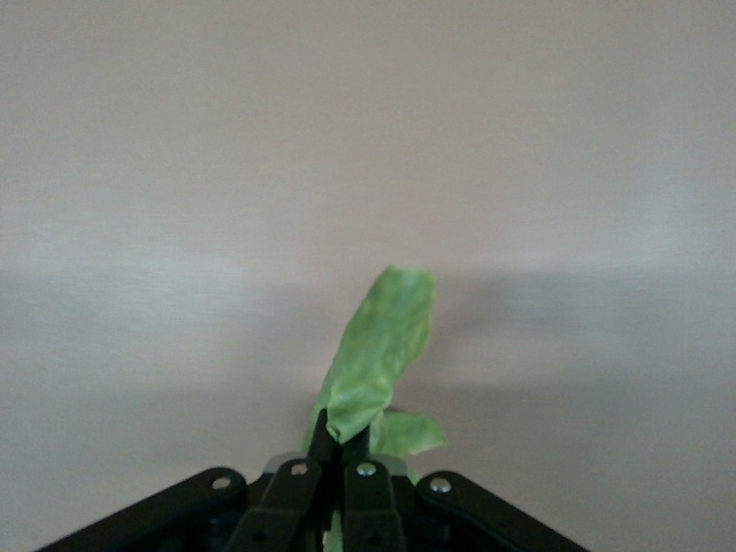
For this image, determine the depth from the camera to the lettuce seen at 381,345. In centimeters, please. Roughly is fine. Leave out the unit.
14
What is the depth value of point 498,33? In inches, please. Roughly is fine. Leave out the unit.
9
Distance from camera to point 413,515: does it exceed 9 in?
Nope.
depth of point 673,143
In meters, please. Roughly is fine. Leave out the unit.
0.22
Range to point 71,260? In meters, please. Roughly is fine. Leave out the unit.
0.21
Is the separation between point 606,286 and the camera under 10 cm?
Nope.
